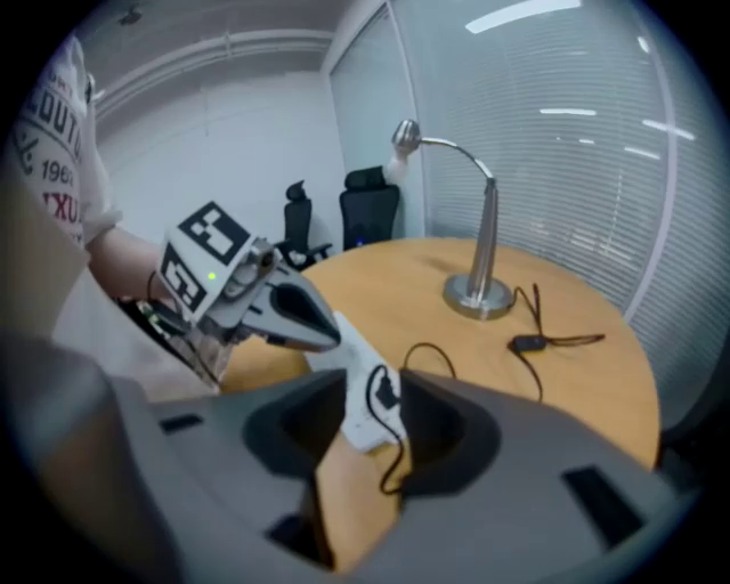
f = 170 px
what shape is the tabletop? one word Round
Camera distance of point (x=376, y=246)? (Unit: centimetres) around 76.3 cm
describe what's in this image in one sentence A fisheye view from a gripper shows a wooden table with a silver lamp, black cables and a white power strip, while a person at the left holds another gripper with black-and-white markers on it.
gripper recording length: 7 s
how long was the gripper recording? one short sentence The gripper recording was 7 s long.
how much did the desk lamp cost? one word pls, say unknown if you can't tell Unknown
